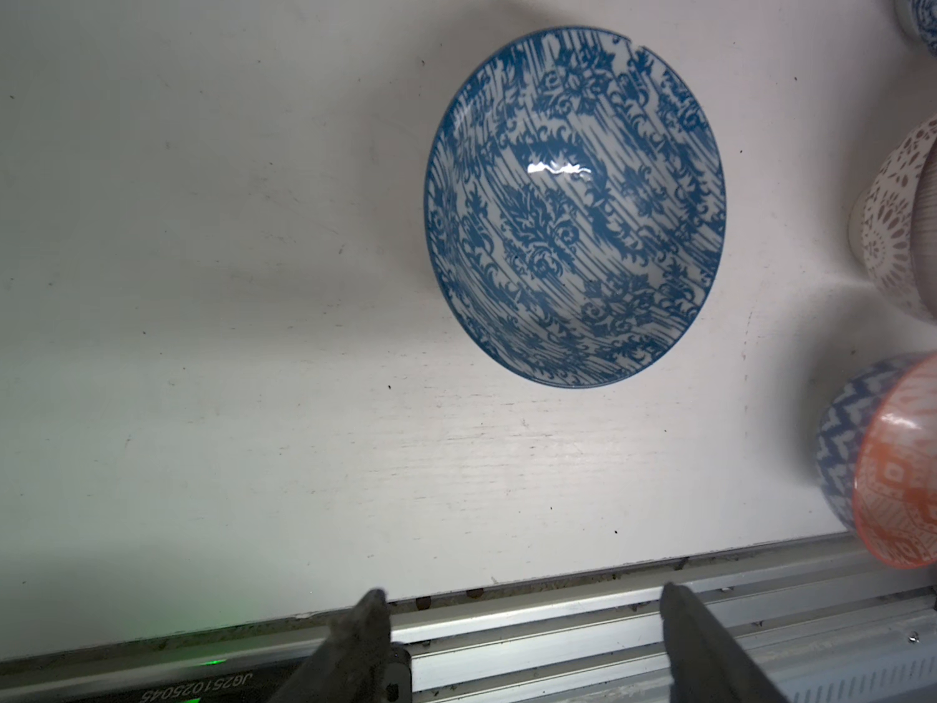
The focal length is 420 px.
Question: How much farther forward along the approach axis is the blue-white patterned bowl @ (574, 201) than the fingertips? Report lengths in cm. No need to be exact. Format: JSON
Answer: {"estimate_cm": 15}

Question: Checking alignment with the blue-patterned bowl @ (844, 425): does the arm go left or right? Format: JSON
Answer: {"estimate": "right"}

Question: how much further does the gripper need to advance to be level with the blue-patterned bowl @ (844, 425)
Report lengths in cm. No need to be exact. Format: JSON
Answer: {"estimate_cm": 13}

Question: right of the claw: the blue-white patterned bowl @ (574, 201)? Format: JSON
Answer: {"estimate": true}

